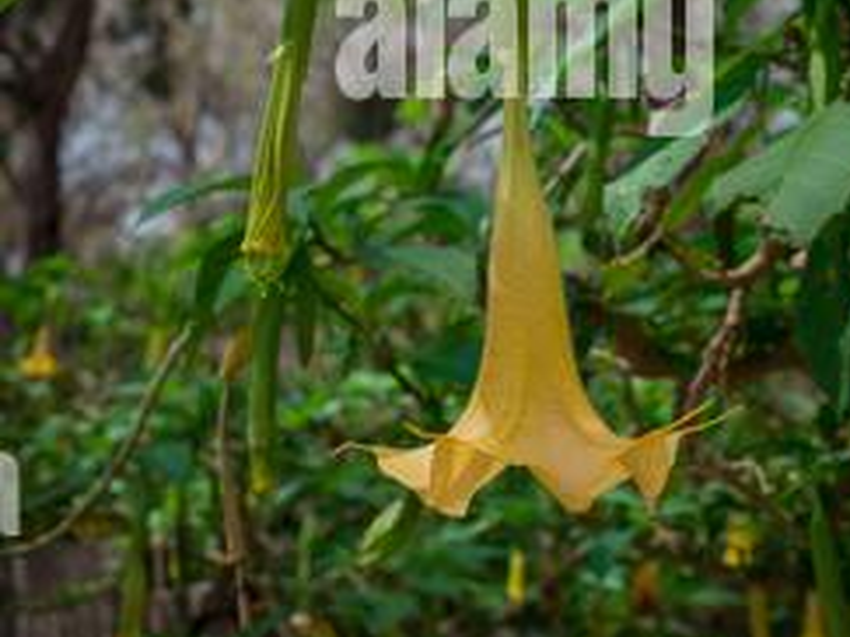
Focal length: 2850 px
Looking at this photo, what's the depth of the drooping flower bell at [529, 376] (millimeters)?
The drooping flower bell at [529, 376] lies at roughly 1086 mm from the camera.
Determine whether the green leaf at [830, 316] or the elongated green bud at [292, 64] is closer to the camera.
In this photo, of the green leaf at [830, 316] and the elongated green bud at [292, 64], the one closer to the camera is the elongated green bud.
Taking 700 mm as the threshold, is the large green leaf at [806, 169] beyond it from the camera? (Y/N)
Y.
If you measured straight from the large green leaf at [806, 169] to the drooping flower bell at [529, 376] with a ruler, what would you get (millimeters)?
distance from the large green leaf at [806, 169] to the drooping flower bell at [529, 376] is roughly 279 mm
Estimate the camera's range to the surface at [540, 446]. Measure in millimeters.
Along the camera's viewing axis, the surface at [540, 446] is 1066 mm out.
